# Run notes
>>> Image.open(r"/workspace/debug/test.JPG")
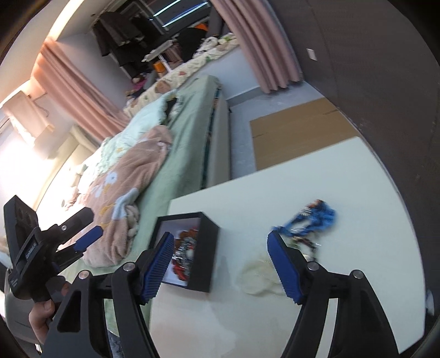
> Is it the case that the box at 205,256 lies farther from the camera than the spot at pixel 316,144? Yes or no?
no
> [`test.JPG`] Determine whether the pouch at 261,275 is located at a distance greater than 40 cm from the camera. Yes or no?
no
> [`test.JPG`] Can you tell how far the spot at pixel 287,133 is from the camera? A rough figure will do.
101 cm
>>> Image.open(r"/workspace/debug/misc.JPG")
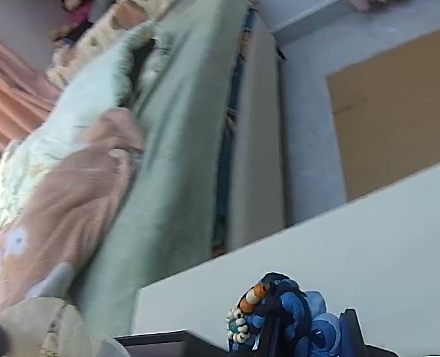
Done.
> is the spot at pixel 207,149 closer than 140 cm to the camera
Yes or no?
yes
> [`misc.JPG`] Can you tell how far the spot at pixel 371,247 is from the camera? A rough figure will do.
24 cm
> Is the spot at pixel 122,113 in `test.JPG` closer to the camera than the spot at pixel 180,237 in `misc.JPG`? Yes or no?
no
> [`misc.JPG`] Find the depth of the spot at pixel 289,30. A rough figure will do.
165 cm
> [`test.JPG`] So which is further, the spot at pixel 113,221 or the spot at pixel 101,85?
the spot at pixel 101,85
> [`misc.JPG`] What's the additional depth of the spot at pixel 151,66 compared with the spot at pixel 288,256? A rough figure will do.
65 cm
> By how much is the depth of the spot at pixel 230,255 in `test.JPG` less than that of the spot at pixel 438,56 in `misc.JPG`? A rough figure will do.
74 cm
